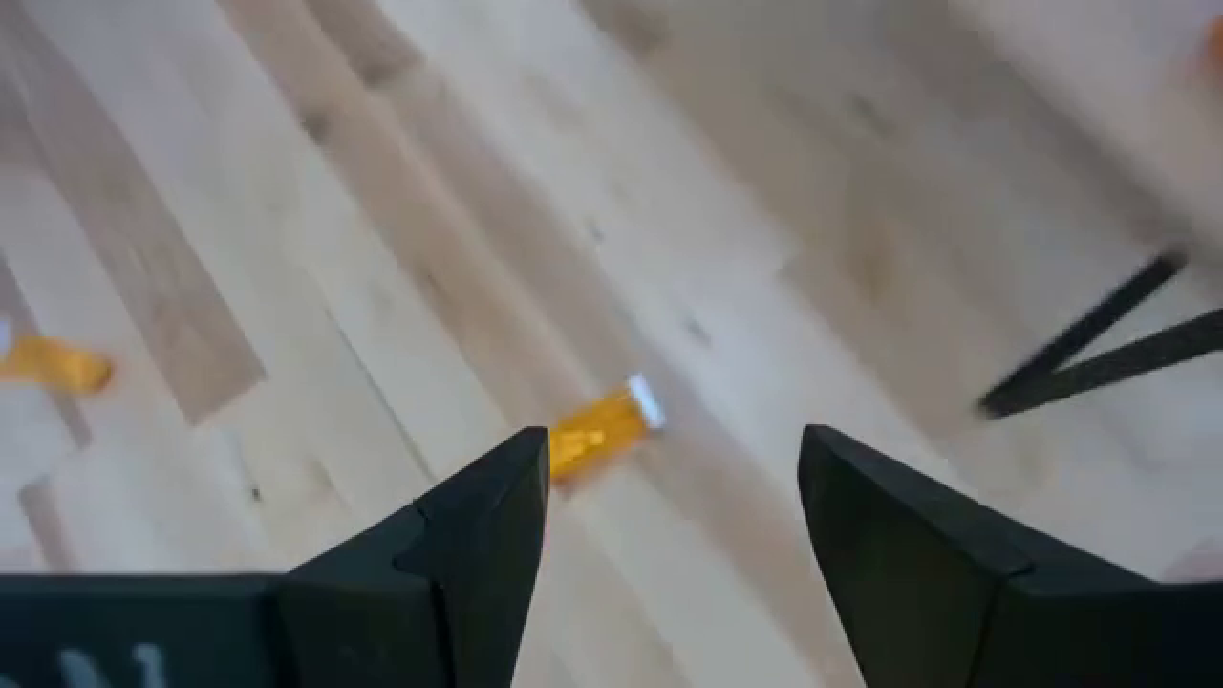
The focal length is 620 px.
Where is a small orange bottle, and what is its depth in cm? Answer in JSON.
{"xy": [608, 427], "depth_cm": 29.7}
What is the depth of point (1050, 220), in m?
0.321
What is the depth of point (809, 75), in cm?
35.2
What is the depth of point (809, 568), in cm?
28.1
